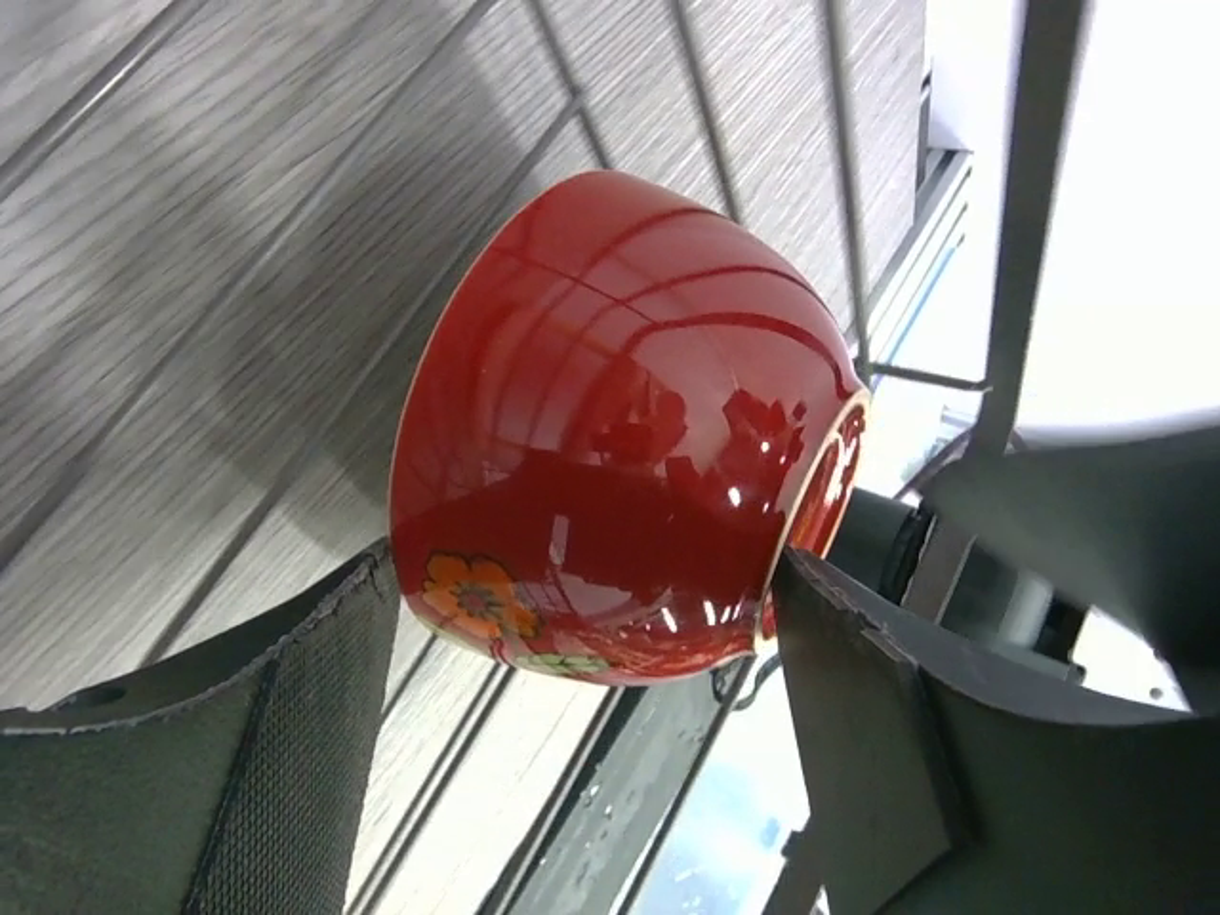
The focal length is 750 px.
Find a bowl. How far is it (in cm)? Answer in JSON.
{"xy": [610, 422], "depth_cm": 12.3}
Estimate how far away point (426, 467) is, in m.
0.13
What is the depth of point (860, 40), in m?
0.32
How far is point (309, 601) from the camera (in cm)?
10.6
